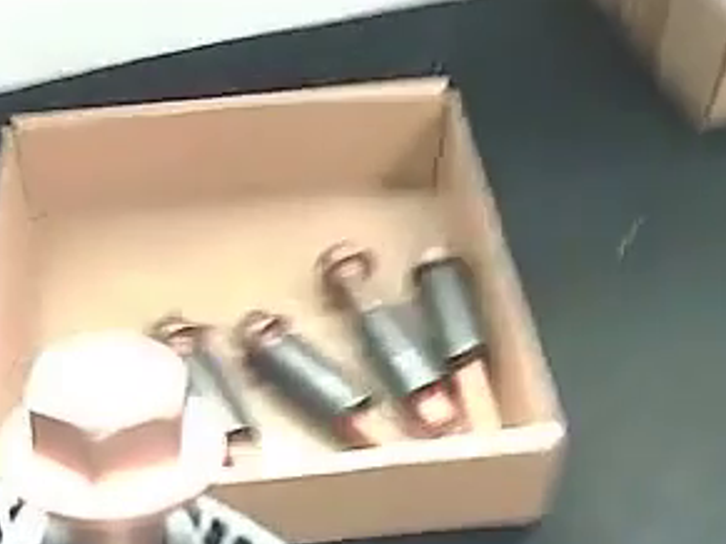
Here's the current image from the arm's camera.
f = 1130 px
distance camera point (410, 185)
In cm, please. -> 52.0
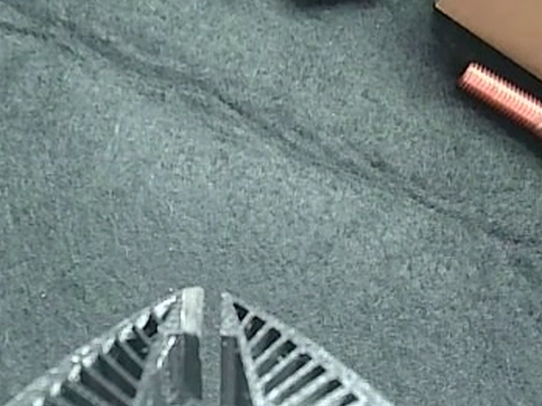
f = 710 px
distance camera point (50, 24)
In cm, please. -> 20.2
